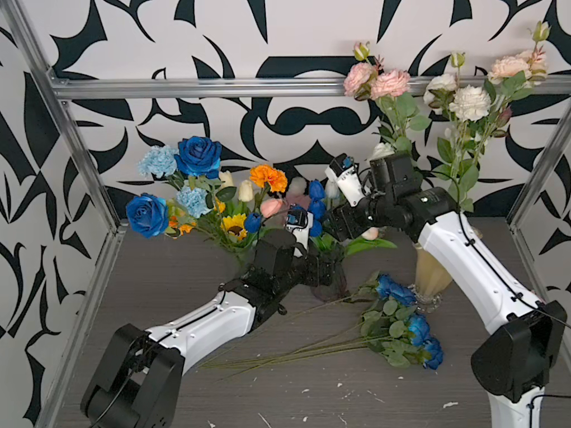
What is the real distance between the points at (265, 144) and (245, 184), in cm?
26.6
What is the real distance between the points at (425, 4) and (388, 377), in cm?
77.5
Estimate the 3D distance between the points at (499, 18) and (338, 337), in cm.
74.4
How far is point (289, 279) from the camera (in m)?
0.76
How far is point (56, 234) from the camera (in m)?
0.99
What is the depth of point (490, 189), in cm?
120.4
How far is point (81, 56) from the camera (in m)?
0.90
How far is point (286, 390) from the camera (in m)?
0.91
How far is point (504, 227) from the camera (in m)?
1.26
